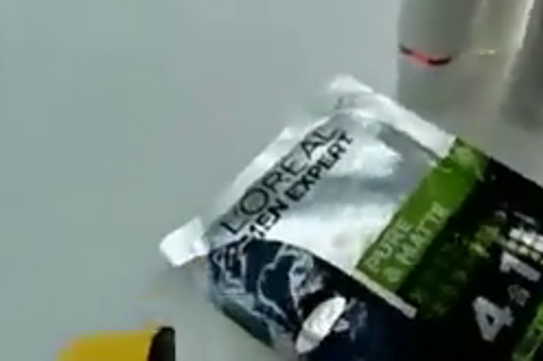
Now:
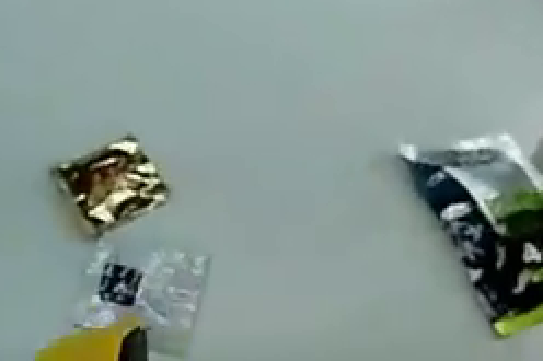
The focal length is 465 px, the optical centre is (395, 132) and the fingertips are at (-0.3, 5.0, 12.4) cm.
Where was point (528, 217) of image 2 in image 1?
[457, 233]
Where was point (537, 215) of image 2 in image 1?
[469, 215]
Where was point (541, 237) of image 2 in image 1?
[495, 263]
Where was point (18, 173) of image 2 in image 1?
out of view
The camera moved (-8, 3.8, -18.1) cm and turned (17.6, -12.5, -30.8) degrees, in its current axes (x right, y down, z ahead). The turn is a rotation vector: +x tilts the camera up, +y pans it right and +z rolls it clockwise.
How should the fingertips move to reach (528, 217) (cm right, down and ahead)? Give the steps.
Same point in image 1: (457, 233)
Lens distortion: small
Without the rotation = (457, 233) rotated by (-17.6, 12.5, 30.8) degrees = (461, 452)
Shift in y = 452 − 217 = 235 px
Pixels from centre = 452 − 132 = 320 px
Depth = (focal length × move down − pixels from centre × move ahead) ÷ shift = (465 × 3.8 − 320 × (-18.1)) ÷ 235 = (1767 − (-5792)) ÷ 235 = 7559 ÷ 235 = 32.2 cm
Right of the camera ≈ 9.6 cm
Down from the camera ≈ 6.2 cm
From the fingertips = (right, down, depth) − fingertips = (9.6, 6.2, 32.2) − (-0.3, 5.0, 12.4) = (9.9, 1.2, 19.8) cm
If I closed now, would that point be between the fingertips? no
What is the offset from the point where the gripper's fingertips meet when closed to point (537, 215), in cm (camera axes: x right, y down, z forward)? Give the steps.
Same point in image 1: (469, 215)
Lens distortion: small
Without the rotation = (469, 215) rotated by (-17.6, 12.5, 30.8) degrees = (484, 441)
Shift in y = 441 − 215 = 226 px
Pixels from centre = 441 − 132 = 309 px
Depth = (focal length × move down − pixels from centre × move ahead) ÷ shift = (465 × 3.8 − 309 × (-18.1)) ÷ 226 = (1767 − (-5592.9)) ÷ 226 = 7359.9 ÷ 226 = 32.6 cm
Right of the camera ≈ 10.4 cm
Down from the camera ≈ 6.1 cm
From the fingertips = (right, down, depth) − fingertips = (10.4, 6.1, 32.6) − (-0.3, 5.0, 12.4) = (10.7, 1.1, 20.2) cm
If I closed now, would that point be between the fingertips? no
